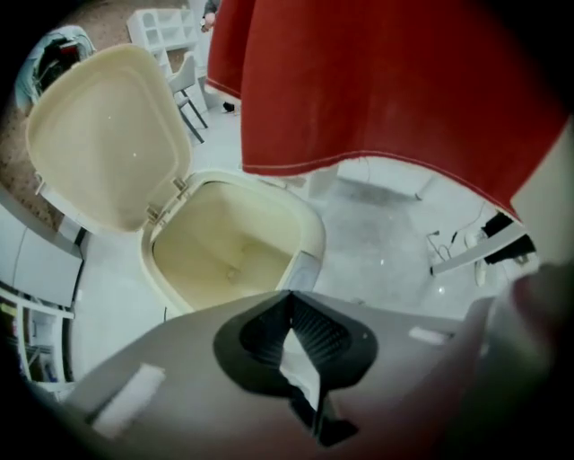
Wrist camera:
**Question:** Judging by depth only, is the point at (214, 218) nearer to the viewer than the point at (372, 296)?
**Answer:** yes

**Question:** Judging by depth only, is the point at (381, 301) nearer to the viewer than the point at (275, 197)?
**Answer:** no

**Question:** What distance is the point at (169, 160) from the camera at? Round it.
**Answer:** 6in

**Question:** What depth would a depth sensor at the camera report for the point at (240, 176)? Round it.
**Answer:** 8in

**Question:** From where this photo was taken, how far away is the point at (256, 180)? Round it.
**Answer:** 8in

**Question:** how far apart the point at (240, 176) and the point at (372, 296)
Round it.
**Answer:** 24in

